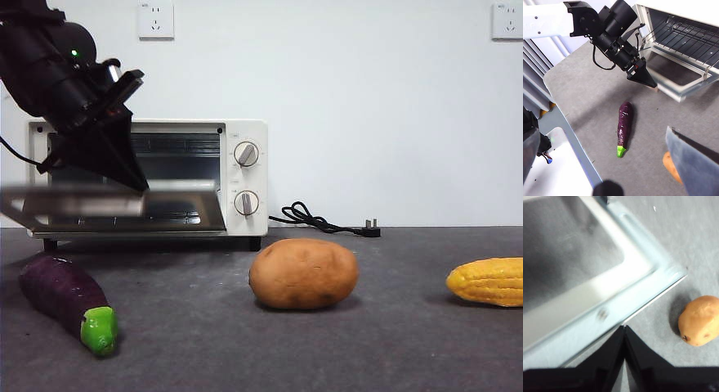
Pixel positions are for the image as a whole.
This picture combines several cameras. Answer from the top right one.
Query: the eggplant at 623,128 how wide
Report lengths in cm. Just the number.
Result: 4.2
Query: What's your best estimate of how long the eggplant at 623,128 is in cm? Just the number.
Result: 16.1
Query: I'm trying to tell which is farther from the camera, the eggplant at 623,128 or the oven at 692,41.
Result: oven
